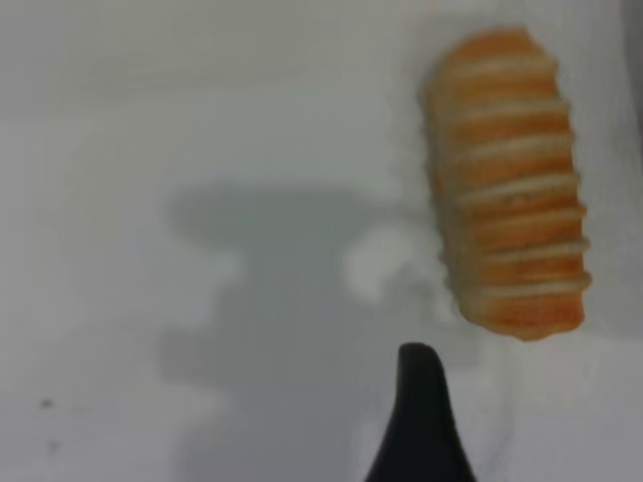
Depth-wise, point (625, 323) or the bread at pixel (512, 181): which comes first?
the bread at pixel (512, 181)
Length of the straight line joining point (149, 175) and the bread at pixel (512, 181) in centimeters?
17.4 cm
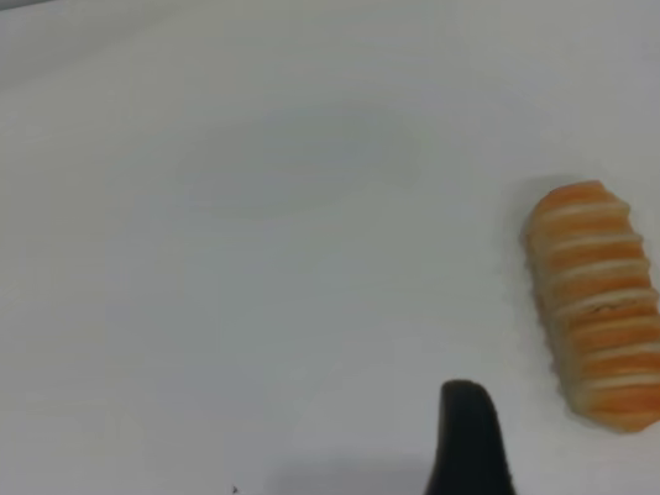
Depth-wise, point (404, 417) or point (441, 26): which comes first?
point (404, 417)
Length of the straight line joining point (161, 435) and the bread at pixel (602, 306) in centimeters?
26.8 cm
